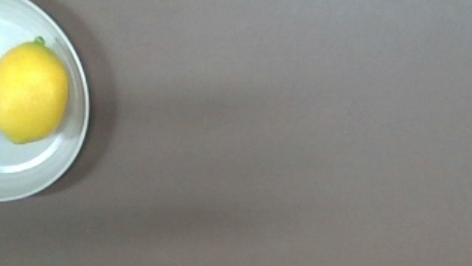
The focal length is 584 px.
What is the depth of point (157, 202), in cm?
57.6
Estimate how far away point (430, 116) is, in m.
0.546
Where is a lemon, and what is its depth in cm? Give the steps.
Location: (27, 91)
Edge pixels: (7, 52), (48, 134)
Apparent span = √((48 − 7)² + (134 − 52)²) = 92 px
Actual span ≈ 7.5 cm
Distance = focal length × actual span ÷ apparent span = 584 × 7.5 ÷ 92 = 47.6 cm
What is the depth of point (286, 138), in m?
0.555
